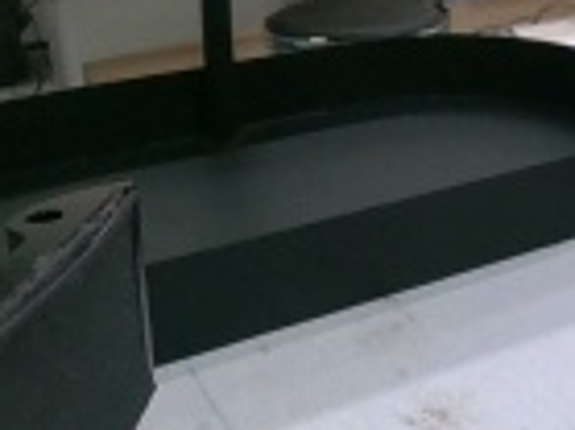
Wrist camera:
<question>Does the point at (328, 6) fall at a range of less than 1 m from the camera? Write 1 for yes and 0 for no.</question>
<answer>0</answer>
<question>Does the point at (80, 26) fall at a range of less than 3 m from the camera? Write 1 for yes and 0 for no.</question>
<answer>1</answer>
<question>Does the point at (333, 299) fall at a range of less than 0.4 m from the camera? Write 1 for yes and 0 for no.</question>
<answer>1</answer>
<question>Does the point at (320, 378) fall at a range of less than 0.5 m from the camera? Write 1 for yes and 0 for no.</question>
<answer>1</answer>
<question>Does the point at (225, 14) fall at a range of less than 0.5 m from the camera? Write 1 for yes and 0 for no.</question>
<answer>1</answer>
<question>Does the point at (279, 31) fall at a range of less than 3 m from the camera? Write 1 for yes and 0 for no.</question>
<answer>1</answer>
